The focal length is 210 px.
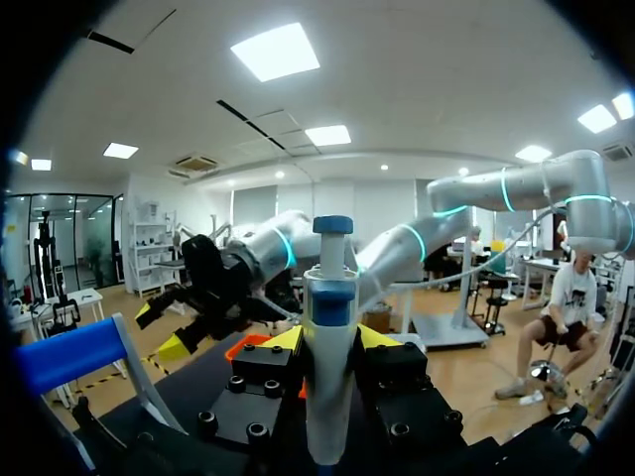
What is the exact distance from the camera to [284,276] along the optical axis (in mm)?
1995

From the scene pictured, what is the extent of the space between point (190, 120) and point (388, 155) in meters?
3.14

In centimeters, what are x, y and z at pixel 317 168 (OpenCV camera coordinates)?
(-21.8, -168.6, 422.6)

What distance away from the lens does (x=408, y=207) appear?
15.963 feet

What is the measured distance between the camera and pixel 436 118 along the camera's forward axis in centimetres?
203.6

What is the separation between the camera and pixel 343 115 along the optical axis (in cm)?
226.0

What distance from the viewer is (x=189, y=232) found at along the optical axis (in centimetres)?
232.9

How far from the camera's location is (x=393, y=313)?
261.9 cm

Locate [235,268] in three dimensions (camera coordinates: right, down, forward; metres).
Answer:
(-0.129, 0.029, 0.277)

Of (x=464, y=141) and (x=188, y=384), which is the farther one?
(x=464, y=141)

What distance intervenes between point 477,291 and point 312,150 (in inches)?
137.38

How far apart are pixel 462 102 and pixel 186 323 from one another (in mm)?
4308

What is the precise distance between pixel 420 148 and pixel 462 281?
238.6cm

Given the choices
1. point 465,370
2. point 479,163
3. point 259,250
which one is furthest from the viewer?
point 479,163

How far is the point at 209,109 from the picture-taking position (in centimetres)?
175.3

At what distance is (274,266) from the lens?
34.6cm

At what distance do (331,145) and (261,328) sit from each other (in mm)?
3019

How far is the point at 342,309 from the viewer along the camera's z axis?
0.292ft

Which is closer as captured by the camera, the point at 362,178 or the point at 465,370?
the point at 465,370

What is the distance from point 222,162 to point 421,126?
3.62 metres

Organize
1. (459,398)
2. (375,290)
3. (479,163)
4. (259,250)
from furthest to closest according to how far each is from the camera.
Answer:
1. (479,163)
2. (459,398)
3. (375,290)
4. (259,250)

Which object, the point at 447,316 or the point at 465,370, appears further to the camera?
the point at 447,316

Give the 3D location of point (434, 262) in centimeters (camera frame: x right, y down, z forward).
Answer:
(224.9, 30.4, 404.1)
